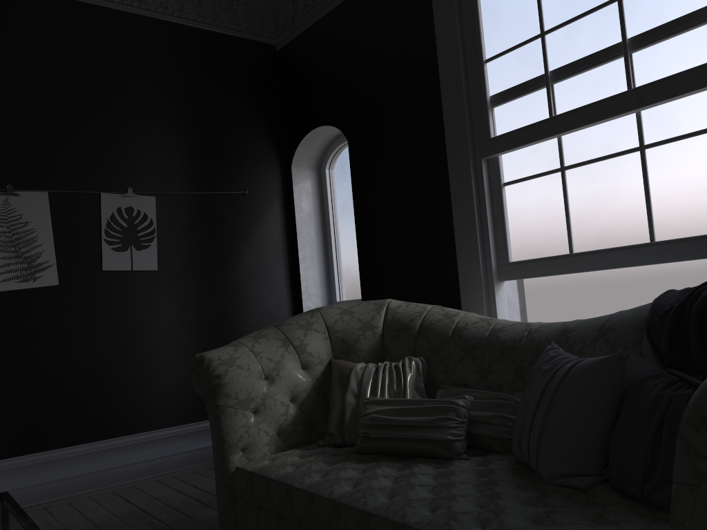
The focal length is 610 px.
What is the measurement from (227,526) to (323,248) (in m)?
3.04

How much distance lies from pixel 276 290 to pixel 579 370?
11.5ft

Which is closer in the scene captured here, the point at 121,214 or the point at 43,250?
the point at 43,250

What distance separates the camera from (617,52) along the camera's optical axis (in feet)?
9.56

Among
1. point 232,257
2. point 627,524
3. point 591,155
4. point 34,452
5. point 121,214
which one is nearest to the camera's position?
point 627,524

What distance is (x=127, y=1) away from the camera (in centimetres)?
469

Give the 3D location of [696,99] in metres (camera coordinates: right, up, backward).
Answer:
(1.51, 0.78, -2.69)

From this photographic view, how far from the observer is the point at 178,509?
3631 millimetres

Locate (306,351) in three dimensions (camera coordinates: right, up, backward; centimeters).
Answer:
(-25, -39, -320)

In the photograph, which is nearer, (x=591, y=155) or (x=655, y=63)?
(x=655, y=63)

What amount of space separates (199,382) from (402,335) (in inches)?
41.8

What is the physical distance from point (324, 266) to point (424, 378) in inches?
103

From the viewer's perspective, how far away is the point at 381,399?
9.09 ft

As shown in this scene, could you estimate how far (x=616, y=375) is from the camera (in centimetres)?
200

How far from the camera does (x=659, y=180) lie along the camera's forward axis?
2.83m

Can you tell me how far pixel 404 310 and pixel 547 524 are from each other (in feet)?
5.64

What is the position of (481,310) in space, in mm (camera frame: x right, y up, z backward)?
(745, -192, -3561)

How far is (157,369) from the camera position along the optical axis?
4.59 m

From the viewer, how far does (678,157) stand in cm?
276

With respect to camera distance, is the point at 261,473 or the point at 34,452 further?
the point at 34,452

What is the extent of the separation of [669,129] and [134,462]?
3.96 metres

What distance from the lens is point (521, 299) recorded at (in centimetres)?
387

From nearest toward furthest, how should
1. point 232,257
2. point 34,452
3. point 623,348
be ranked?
point 623,348 < point 34,452 < point 232,257
